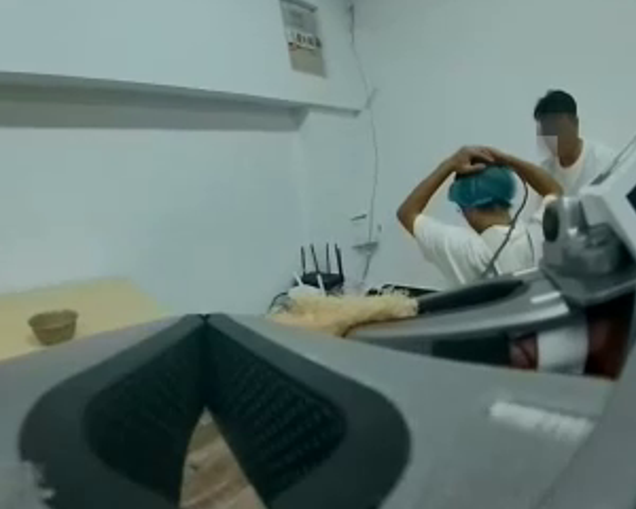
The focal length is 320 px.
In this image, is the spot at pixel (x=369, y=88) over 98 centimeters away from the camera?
Yes.

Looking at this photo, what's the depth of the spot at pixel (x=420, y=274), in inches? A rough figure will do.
Close to 90 inches.

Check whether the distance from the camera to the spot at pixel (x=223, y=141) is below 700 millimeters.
No.

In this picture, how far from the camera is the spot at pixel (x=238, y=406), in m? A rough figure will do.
It's about 0.10 meters away.

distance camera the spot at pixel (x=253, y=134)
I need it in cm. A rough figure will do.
Roughly 153 centimeters from the viewpoint.

